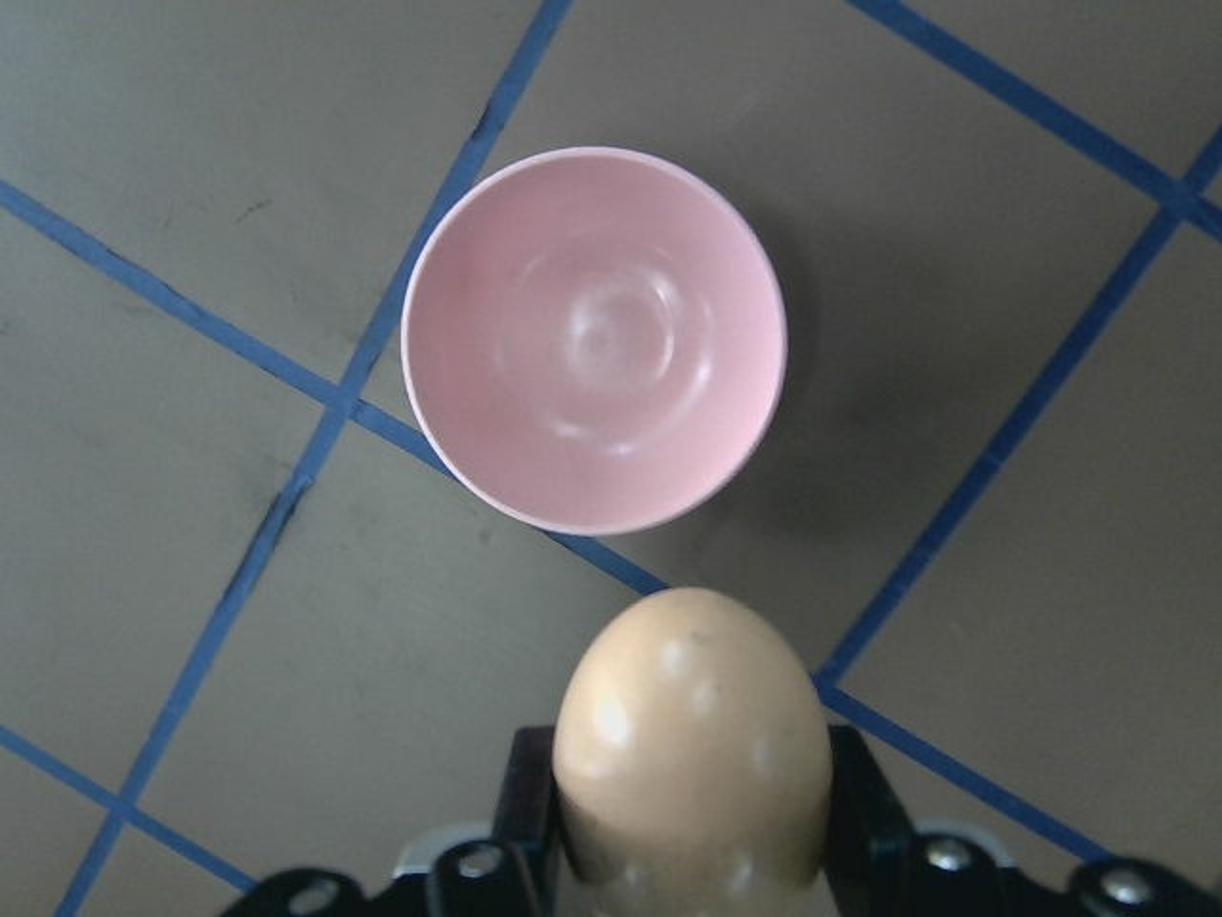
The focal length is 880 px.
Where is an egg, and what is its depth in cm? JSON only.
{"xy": [694, 753], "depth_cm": 13.0}
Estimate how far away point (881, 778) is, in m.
0.136
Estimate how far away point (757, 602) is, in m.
0.369
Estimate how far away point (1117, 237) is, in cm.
32.7
